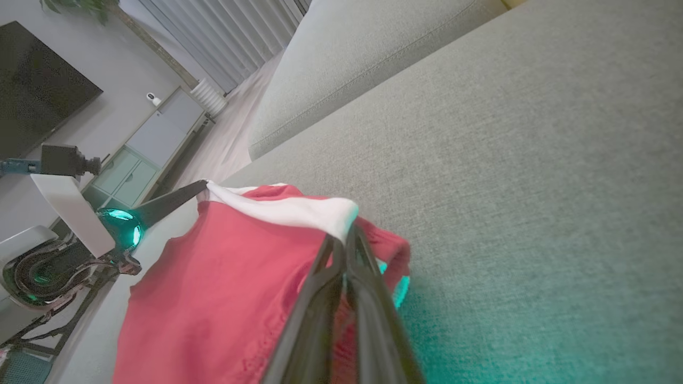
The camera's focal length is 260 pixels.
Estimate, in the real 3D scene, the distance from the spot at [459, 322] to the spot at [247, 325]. about 0.10 metres
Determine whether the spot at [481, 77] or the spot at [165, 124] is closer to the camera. the spot at [481, 77]
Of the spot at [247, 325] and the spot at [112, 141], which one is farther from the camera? the spot at [112, 141]
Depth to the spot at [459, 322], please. about 0.10 metres
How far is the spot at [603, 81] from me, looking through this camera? about 0.12 metres
